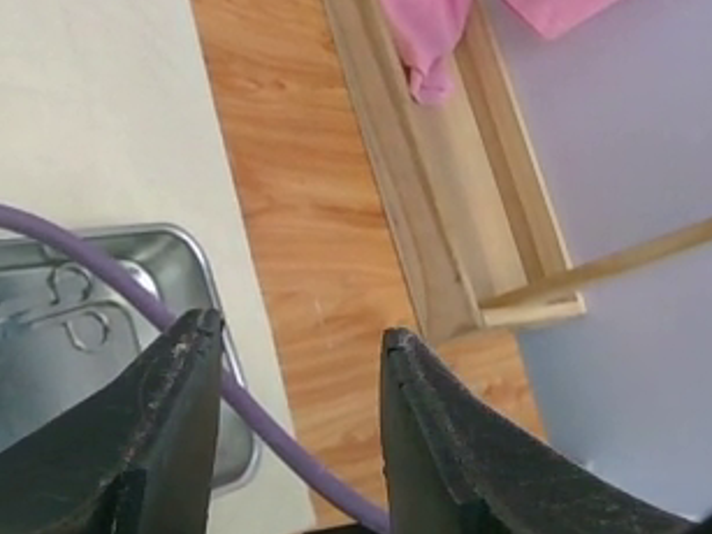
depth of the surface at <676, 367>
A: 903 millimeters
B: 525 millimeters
A

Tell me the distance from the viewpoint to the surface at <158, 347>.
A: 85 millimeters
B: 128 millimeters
B

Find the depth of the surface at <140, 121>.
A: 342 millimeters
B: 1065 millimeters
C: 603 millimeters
C

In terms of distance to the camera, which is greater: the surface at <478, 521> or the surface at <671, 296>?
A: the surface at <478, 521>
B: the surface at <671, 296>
B

